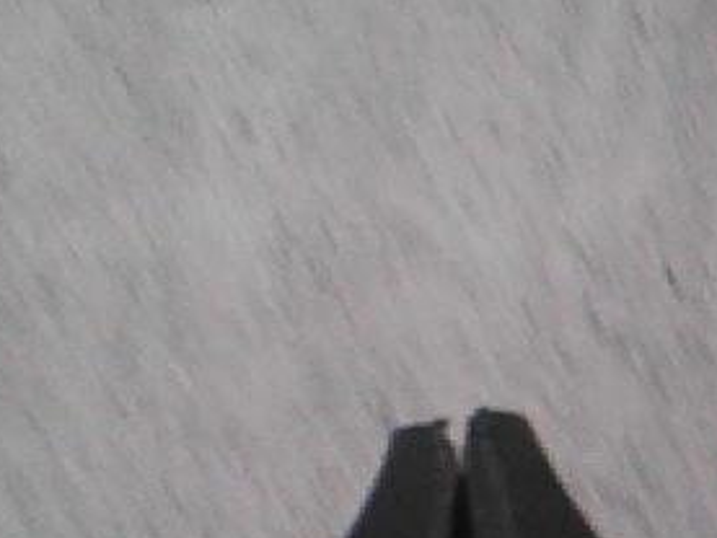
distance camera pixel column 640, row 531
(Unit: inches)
Pixel column 640, row 531 sits about 7.1 inches away.
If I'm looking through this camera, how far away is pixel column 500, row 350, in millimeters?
The depth is 213 millimeters.
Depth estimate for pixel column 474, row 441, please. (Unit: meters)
0.108 meters, roughly.
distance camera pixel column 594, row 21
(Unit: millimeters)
Roughly 302 millimeters.
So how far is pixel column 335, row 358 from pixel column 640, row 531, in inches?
~2.3 inches
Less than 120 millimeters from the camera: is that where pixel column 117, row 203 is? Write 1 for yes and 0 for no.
0
